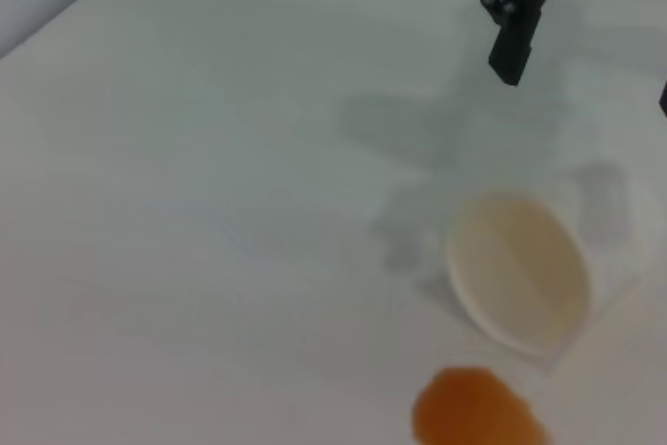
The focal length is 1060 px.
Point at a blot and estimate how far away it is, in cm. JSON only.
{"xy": [470, 419], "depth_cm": 41.5}
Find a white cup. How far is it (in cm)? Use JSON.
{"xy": [540, 260], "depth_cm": 46.1}
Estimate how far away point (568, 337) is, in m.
0.46
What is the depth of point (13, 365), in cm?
42.6
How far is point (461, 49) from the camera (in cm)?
68.0
